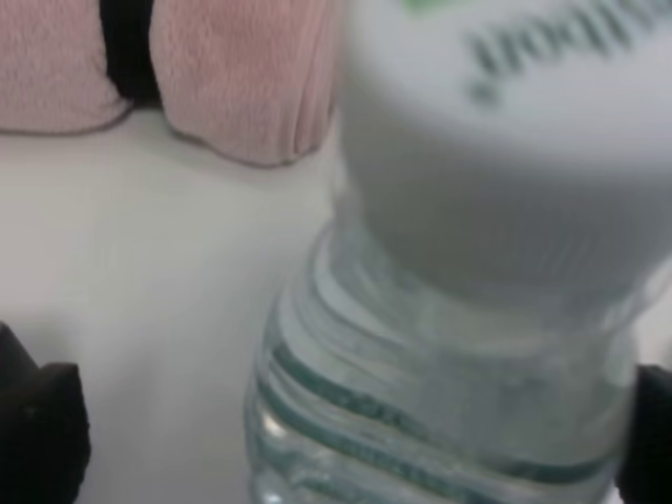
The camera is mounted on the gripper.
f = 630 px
1. Is the spot at pixel (238, 368) further back in the scene than the spot at pixel (174, 166)? Answer yes or no.
no
2. What's the camera depth reading for the spot at pixel (310, 214)? Answer in a sentence.
The spot at pixel (310, 214) lies at roughly 27.3 cm from the camera.
3. What's the range from the camera to the spot at pixel (197, 416)? Answer in a sentence.
The distance between the lens and the spot at pixel (197, 416) is 21.5 cm.
4. Report the depth value at the spot at pixel (188, 55). Answer in a sentence.
The depth of the spot at pixel (188, 55) is 25.4 cm.
